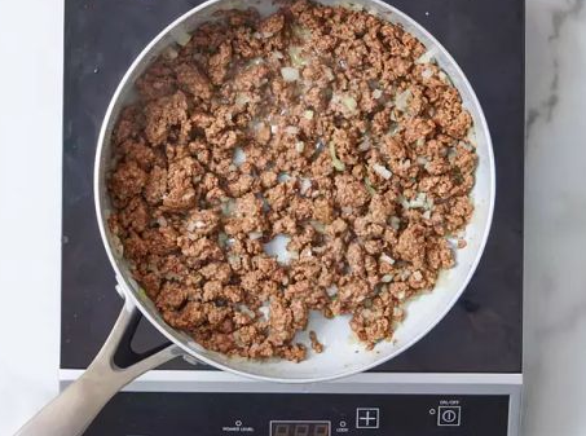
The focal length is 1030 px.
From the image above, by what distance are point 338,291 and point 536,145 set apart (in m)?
0.28

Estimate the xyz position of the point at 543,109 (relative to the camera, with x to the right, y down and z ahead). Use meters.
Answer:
(0.25, -0.11, 1.05)

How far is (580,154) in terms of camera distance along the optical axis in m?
1.05

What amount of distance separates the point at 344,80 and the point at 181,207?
19 cm

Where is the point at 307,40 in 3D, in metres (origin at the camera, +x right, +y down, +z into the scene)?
(0.01, -0.16, 0.93)

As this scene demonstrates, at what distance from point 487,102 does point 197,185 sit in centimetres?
28

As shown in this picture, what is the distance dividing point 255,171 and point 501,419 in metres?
0.34

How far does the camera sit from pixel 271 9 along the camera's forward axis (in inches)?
36.3

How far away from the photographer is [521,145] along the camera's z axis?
0.97 m

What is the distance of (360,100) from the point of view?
3.03ft

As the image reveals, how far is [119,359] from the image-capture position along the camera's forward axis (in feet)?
2.84

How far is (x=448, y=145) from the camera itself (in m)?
0.92

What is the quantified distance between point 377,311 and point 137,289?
214 mm

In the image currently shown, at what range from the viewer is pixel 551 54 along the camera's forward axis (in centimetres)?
105

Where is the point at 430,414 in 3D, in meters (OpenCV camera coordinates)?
(0.13, 0.19, 0.98)

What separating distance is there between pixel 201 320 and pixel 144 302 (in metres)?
0.06

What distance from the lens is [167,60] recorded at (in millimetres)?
909

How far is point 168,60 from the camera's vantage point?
2.98 ft
